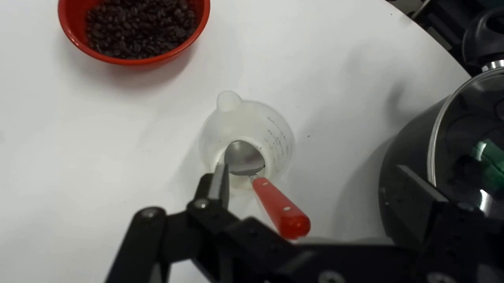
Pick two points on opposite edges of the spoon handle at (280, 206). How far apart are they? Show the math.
True size ≈ 1.7 cm
Edge pixels: (268, 214), (291, 200)
Size in pixels = √((291 − 268)² + (214 − 200)²) = 27 px
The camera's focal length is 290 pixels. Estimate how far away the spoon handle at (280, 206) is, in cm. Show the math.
Depth = focal length × true size / size in pixels = 290 × 1.7 / 27 = 18.3 cm
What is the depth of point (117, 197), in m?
0.306
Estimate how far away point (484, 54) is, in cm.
28.5
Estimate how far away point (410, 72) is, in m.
0.390
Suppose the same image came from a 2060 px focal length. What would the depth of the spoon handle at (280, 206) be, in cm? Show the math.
Depth = focal length × true size / size in pixels = 2060 × 1.7 / 27 = 129.7 cm
